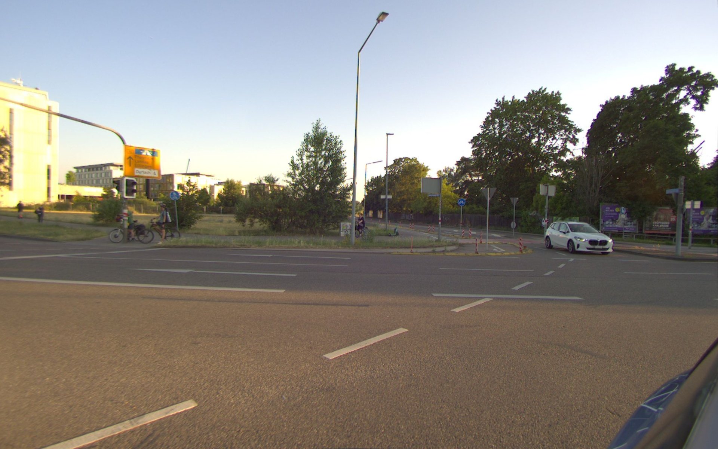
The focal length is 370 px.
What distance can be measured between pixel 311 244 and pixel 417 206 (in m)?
55.4

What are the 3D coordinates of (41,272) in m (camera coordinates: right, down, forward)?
(-7.44, 1.21, 8.84)

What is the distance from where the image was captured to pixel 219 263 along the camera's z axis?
11219 mm

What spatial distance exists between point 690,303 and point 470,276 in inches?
169

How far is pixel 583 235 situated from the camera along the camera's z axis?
1817 centimetres

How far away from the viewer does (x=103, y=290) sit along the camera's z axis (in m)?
6.93

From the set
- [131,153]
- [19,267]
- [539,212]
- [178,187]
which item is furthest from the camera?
[539,212]

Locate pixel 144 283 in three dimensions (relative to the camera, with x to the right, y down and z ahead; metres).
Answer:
(-4.37, 1.27, 7.74)

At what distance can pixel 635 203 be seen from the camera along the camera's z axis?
1379 inches

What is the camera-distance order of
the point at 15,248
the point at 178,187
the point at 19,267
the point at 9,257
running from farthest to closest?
the point at 178,187, the point at 15,248, the point at 9,257, the point at 19,267

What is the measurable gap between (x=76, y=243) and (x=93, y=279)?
1266 cm

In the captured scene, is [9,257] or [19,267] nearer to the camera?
[19,267]

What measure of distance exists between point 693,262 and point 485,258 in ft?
28.4

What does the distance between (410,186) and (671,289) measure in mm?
68650

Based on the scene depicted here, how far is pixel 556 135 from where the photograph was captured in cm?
5932

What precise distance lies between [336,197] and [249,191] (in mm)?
6046

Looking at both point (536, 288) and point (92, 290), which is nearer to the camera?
point (92, 290)

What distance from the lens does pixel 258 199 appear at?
26387 millimetres

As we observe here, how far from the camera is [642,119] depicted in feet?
112

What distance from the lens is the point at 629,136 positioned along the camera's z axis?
42.0 m

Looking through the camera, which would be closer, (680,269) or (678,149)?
(680,269)

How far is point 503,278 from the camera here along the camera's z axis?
954 centimetres

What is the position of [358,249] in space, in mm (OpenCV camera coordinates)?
(196, 1271, 16763)
